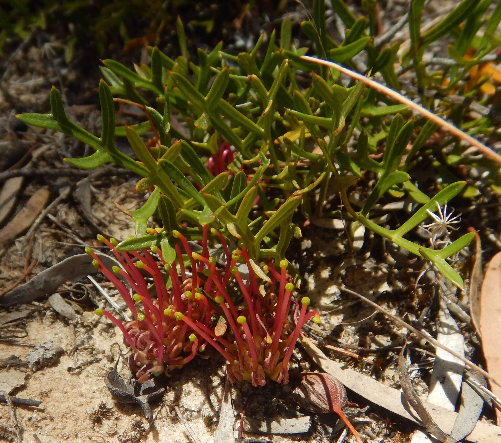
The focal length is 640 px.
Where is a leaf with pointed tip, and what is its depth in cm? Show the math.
Location: (277, 218)
Edges: (254, 243), (299, 195)
Size in pixels = √((299 − 254)² + (243 − 195)²) = 66 px
True size ≈ 1.9 cm
Depth = focal length × true size ÷ size in pixels = 640 × 1.9 ÷ 66 = 18.4 cm
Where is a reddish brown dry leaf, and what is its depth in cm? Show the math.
Location: (476, 282)
Edges: (474, 229), (479, 335)
Size in pixels = √((479 − 474)² + (335 − 229)²) = 106 px
True size ≈ 3.7 cm
Depth = focal length × true size ÷ size in pixels = 640 × 3.7 ÷ 106 = 22.3 cm
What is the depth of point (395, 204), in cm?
23.3
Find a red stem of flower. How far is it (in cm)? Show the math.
Location: (294, 336)
Edges: (283, 369), (305, 304)
Size in pixels = √((305 − 283)² + (369 − 304)²) = 69 px
True size ≈ 2.0 cm
Depth = focal length × true size ÷ size in pixels = 640 × 2.0 ÷ 69 = 18.6 cm
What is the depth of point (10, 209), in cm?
24.9
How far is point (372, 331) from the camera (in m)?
0.219
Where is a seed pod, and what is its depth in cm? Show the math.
Location: (320, 393)
Edges: (296, 388), (347, 399)
Size in pixels = √((347 − 296)² + (399 − 388)²) = 52 px
True size ≈ 1.6 cm
Depth = focal length × true size ÷ size in pixels = 640 × 1.6 ÷ 52 = 19.7 cm
